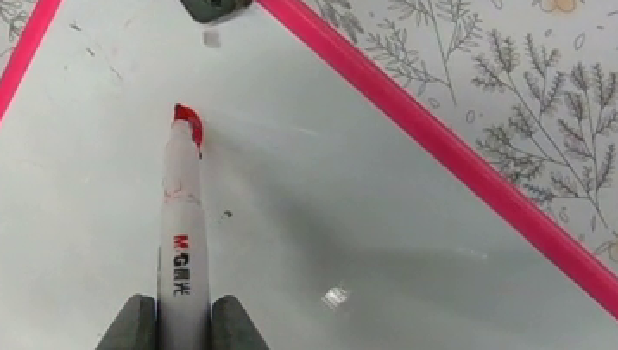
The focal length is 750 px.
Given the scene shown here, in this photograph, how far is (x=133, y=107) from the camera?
18.2cm

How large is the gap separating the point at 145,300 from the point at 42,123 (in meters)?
0.080

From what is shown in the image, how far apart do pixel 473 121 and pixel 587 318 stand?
10.46 inches

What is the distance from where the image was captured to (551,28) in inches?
17.33

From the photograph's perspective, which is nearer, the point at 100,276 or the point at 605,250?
the point at 100,276

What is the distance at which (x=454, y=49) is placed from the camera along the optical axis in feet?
1.403

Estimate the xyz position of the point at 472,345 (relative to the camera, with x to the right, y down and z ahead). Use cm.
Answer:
(3.5, 3.8, 17.2)

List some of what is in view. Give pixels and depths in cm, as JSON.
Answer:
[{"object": "red nib", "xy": [187, 116], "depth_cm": 17.6}]

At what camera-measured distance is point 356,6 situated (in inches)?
16.67

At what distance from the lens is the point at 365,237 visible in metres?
0.173

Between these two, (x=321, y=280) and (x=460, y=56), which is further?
(x=460, y=56)

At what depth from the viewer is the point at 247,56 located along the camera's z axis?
0.168 metres

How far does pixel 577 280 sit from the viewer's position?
0.531ft

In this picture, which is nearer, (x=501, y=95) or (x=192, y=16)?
(x=192, y=16)

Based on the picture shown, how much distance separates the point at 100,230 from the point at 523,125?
0.285m

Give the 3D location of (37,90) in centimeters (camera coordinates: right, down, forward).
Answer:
(-7.2, -2.2, 18.9)

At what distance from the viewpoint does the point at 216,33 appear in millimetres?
169

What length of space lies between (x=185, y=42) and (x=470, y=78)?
0.279 m
